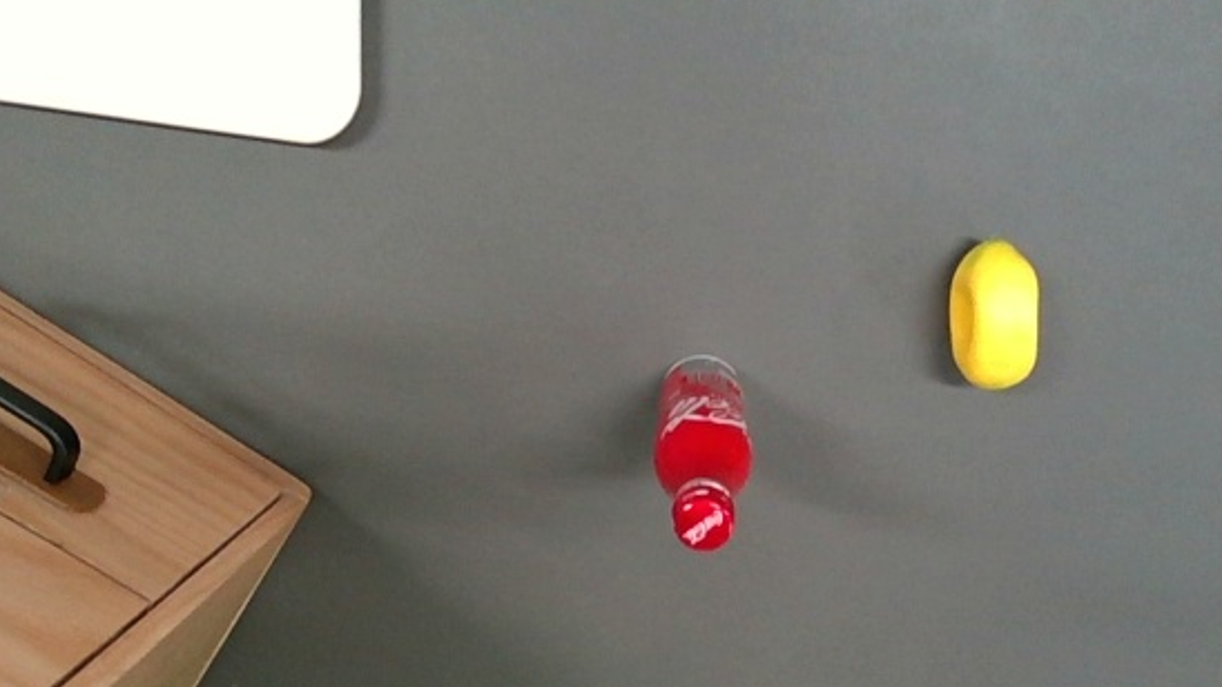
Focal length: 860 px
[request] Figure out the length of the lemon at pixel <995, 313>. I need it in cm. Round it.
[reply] Roughly 8 cm.
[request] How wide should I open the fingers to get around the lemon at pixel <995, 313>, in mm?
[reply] Roughly 51 mm.
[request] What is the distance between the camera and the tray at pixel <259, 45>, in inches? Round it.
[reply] Roughly 19 in.
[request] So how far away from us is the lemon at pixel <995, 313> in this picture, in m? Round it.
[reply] Roughly 0.48 m.
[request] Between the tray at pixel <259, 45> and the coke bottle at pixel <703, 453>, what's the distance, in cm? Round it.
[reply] Roughly 34 cm.
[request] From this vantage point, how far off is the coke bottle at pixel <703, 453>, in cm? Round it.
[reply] Roughly 42 cm.
